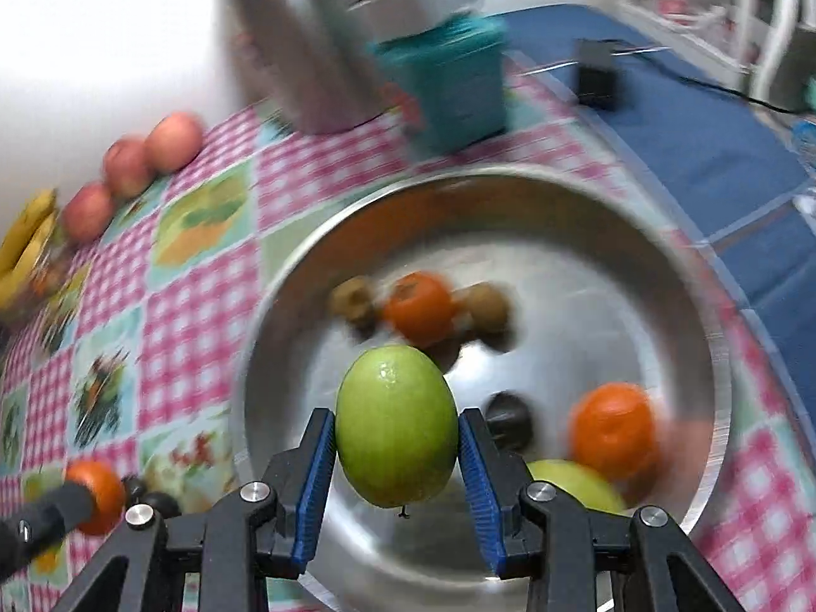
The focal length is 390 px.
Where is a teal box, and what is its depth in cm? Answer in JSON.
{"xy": [445, 71], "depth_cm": 19.4}
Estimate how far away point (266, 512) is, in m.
0.07
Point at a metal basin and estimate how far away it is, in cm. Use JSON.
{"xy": [607, 305], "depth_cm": 17.1}
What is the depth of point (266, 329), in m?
0.19
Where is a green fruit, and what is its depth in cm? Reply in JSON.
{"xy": [395, 417], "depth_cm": 10.2}
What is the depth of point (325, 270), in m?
0.21
